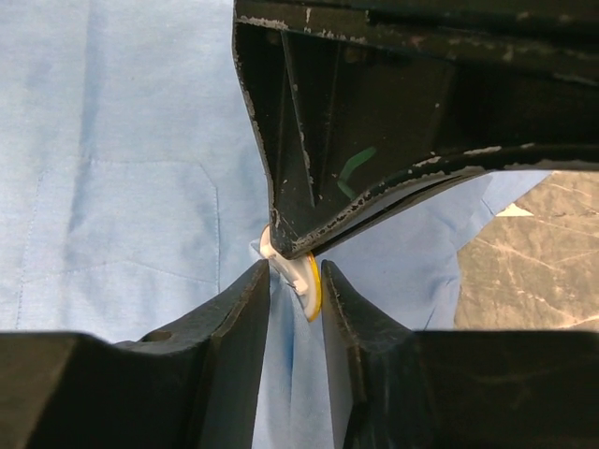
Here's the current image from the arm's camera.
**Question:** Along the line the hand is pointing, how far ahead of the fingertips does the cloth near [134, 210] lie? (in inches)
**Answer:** 3.2 inches in the pointing direction.

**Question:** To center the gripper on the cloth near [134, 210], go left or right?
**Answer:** That's left.

